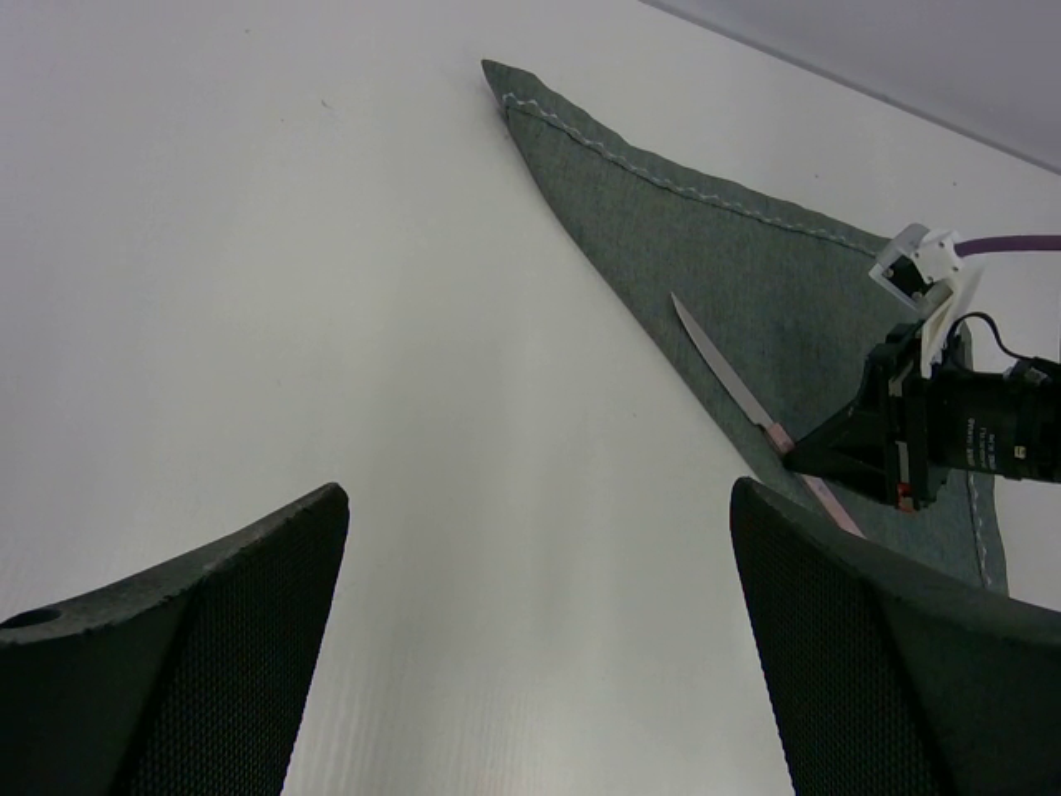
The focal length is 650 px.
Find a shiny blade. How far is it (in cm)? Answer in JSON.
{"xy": [702, 340], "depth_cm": 48.8}
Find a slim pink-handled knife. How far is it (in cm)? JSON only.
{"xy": [738, 390], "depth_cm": 48.3}
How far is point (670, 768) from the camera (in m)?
0.38
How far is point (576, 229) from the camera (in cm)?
48.3
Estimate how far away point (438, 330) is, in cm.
42.3
